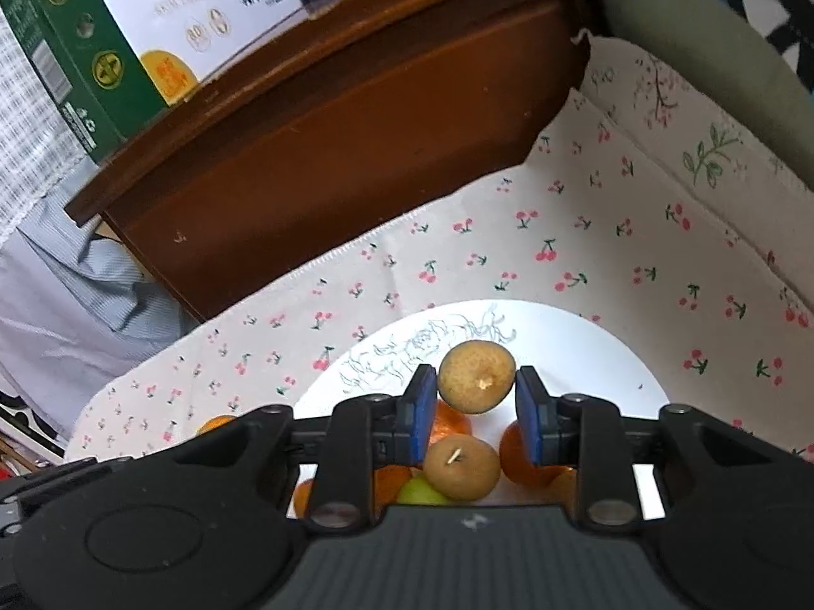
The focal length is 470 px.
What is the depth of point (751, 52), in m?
0.14
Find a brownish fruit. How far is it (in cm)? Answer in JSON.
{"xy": [477, 377], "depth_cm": 14.2}
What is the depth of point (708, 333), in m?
0.20
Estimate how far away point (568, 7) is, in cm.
27.9
